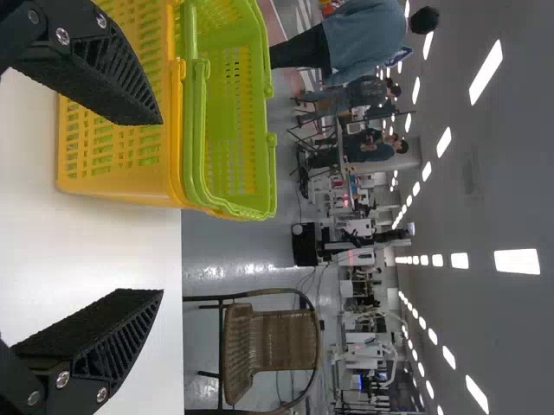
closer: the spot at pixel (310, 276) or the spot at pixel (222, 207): The spot at pixel (222, 207).
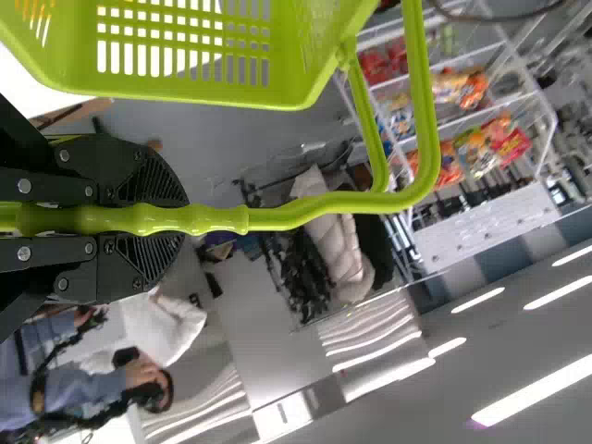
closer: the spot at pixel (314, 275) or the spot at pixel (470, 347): The spot at pixel (314, 275).
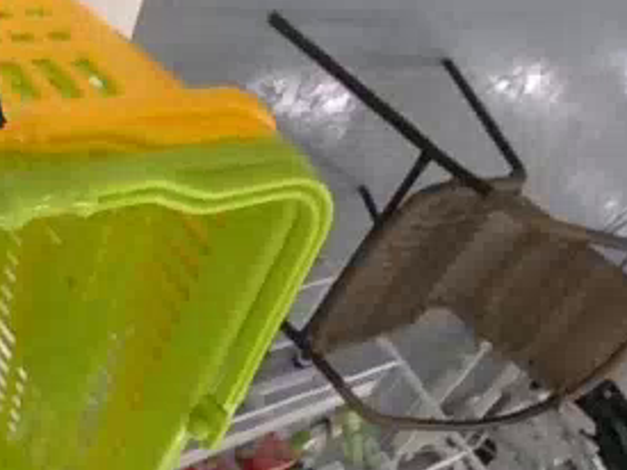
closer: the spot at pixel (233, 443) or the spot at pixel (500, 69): The spot at pixel (233, 443).
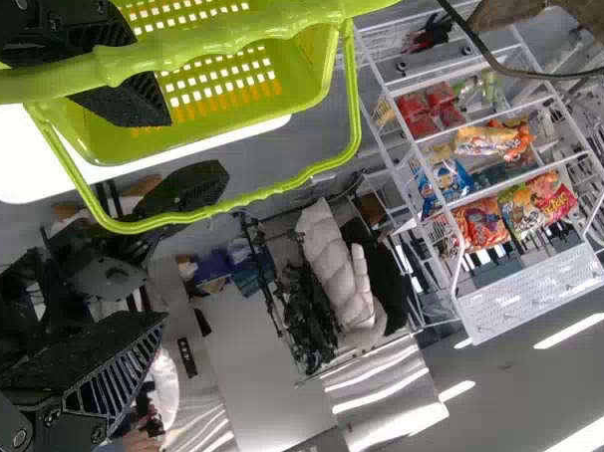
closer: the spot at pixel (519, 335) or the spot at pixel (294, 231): The spot at pixel (294, 231).
